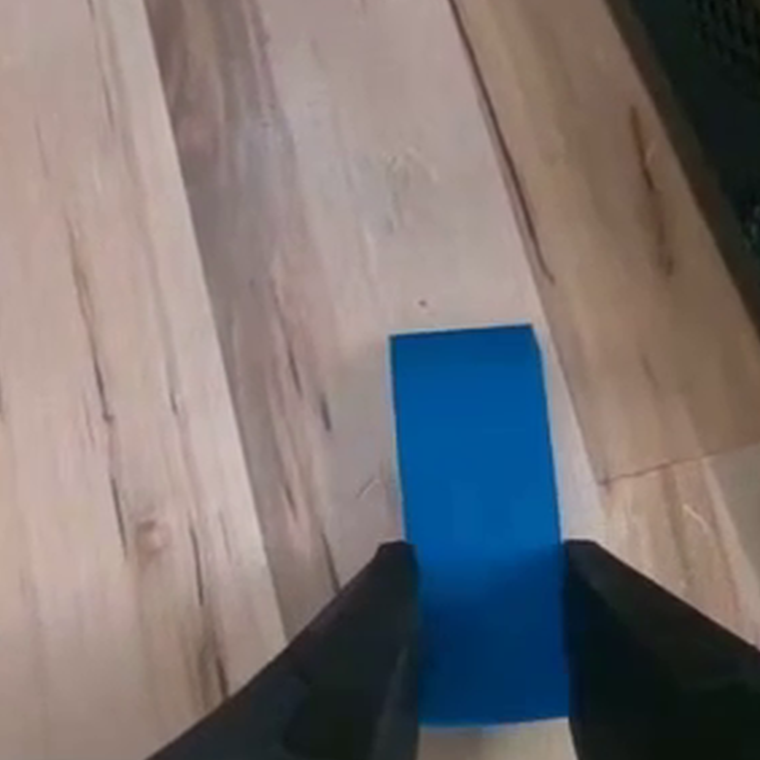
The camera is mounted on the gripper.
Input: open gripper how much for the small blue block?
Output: 0.7 inches.
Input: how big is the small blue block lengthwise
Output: 1.7 inches.
